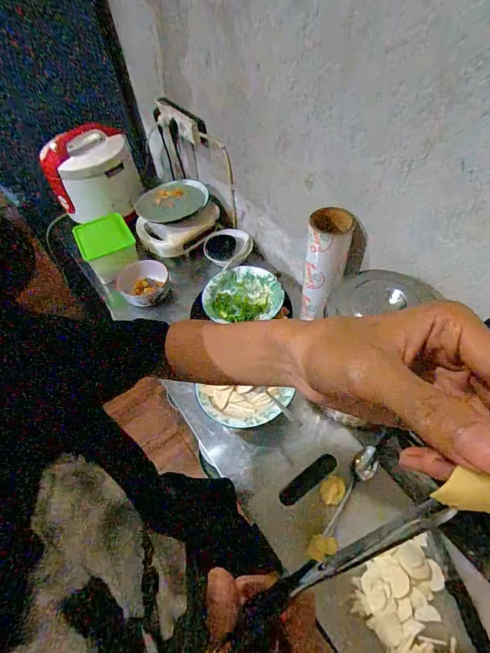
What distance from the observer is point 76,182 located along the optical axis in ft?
3.317

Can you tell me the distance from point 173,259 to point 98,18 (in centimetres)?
66.5

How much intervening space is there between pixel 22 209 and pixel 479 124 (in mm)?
1222

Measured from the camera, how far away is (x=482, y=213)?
468mm

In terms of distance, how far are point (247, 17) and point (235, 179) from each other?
42.6 centimetres

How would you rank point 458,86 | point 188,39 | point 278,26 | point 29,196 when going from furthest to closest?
point 29,196, point 188,39, point 278,26, point 458,86

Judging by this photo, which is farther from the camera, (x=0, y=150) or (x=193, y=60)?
(x=0, y=150)

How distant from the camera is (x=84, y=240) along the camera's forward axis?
1020mm

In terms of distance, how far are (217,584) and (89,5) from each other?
1265 mm

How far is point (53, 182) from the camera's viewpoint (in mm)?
1024

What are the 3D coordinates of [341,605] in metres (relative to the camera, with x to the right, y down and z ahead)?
(0.153, 0.443, 0.534)

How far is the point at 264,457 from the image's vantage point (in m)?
0.712

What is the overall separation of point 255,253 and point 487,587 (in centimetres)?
91.3

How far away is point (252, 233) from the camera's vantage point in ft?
3.386

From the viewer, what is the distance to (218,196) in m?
1.103

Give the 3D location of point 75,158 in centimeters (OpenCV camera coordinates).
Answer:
(-50.3, -49.7, 100.0)

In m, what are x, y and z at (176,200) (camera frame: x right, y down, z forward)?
(-0.213, -0.393, 1.049)

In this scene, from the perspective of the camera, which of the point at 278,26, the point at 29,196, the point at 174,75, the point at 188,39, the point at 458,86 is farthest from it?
the point at 29,196

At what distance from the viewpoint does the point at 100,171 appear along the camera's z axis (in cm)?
101.4

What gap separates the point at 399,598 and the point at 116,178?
3.903ft

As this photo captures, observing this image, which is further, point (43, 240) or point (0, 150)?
point (43, 240)

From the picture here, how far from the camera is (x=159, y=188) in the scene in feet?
3.583
